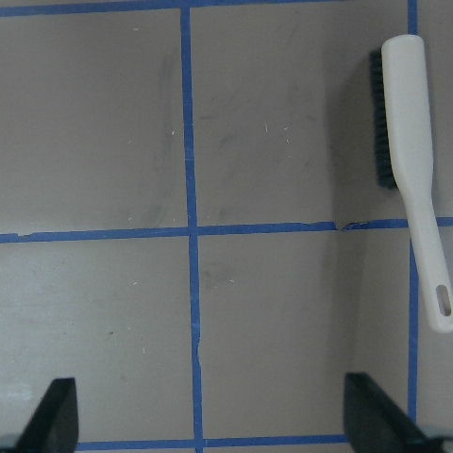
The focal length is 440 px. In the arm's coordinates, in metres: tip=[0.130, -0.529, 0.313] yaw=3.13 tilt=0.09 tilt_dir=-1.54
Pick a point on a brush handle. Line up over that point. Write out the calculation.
Brush handle: pixel (435, 287)
Spot straight below the gripper: (190, 277)
Offset right in the image ≈ 0.220 m
Offset up in the image ≈ -0.003 m
Image right, in the arm's axes = (cos(yaw), sin(yaw)) = (cos(3.13), sin(3.13)) = (-1.000, 0.012)
Image up, in the arm's axes = (-sin(yaw), cos(yaw)) = (-0.012, -1.000)
Move = offset right * image right + offset up * image up = 0.220 * (-1.000, 0.012) + (-0.003) * (-0.012, -1.000) = (-0.220, 0.006) m
Target = tip + move = (0.130, -0.529) + (-0.220, 0.006) = (-0.090, -0.523) m
Distance to move = sqrt((-0.220)^2 + 0.006^2) = 0.220 m
Already lined up (within 0.02 m)? 0.220 >= 0.02, so no
